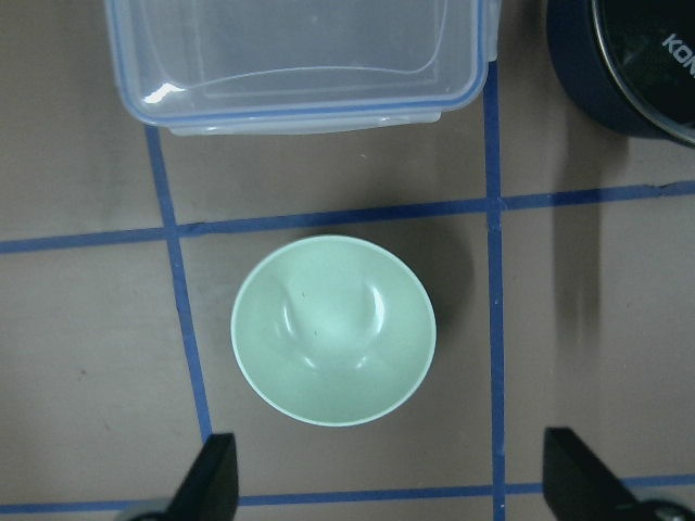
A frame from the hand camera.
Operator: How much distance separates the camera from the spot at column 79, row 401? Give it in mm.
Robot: 413 mm
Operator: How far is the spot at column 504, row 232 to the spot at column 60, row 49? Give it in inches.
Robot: 13.2 in
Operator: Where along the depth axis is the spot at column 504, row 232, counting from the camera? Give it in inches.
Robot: 14.2 in
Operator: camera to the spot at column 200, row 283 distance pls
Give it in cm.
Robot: 38.4 cm
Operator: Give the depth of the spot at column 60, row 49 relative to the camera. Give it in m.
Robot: 0.347 m
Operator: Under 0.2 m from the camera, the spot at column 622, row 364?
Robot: No
